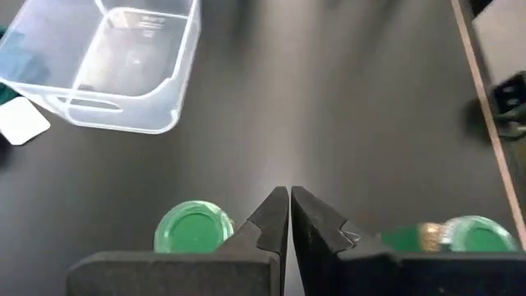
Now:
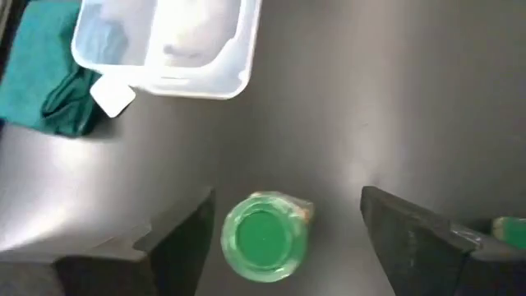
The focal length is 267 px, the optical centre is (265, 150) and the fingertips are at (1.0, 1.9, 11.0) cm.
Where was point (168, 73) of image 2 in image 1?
[98, 98]
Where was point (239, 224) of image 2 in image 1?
[174, 224]
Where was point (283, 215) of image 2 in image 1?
[216, 216]
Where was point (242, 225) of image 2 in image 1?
[177, 226]
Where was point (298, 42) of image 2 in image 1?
[225, 93]
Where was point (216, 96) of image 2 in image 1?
[144, 130]
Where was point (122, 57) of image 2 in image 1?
[43, 83]
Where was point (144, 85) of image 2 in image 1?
[65, 110]
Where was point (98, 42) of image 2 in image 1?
[14, 66]
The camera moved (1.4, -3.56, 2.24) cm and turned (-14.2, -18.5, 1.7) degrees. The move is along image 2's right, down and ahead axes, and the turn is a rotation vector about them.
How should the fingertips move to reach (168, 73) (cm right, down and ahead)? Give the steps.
Same point in image 1: (98, 98)
Lens distortion: small
With the camera's turn undone = (98, 98) rotated by (14.2, 18.5, -1.7) degrees = (191, 40)
Shift in y = 40 - 73 = -33 px
Pixels from centre = 40 - 150 = -110 px
Depth = (focal length * move down - pixels from centre * move ahead) / shift = (267 * (-3.56) - (-110) * 2.24) / (-33) = (-950.52 - (-246.4)) / (-33) = -704.12 / (-33) = 21.3 cm
Right of the camera = (x - centre x) * depth / focal length = (168 - 265) * 21.3 / 267 = -7.7 cm
Down from the camera = (y - centre y) * depth / focal length = (73 - 150) * 21.3 / 267 = -6.1 cm
From the fingertips = (right, down, depth) - fingertips = (-7.7, -6.1, 21.3) - (1.0, 1.9, 11.0) = (-8.7, -8.0, 10.3) cm
Would the fingertips close on that exact spot? no
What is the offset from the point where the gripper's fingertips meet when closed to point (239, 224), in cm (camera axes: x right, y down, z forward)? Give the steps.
Same point in image 1: (174, 224)
Lens distortion: small
With the camera's turn undone = (174, 224) rotated by (14.2, 18.5, -1.7) degrees = (267, 155)
Shift in y = 155 - 224 = -69 px
Pixels from centre = 155 - 150 = 5 px
Depth = (focal length * move down - pixels from centre * move ahead) / shift = (267 * (-3.56) - 5 * 2.24) / (-69) = (-950.52 - 11.2) / (-69) = -961.72 / (-69) = 13.9 cm
Right of the camera = (x - centre x) * depth / focal length = (239 - 265) * 13.9 / 267 = -1.4 cm
Down from the camera = (y - centre y) * depth / focal length = (224 - 150) * 13.9 / 267 = 3.9 cm
From the fingertips = (right, down, depth) - fingertips = (-1.4, 3.9, 13.9) - (1.0, 1.9, 11.0) = (-2.4, 2.0, 2.9) cm
Would the fingertips close on that exact spot? no
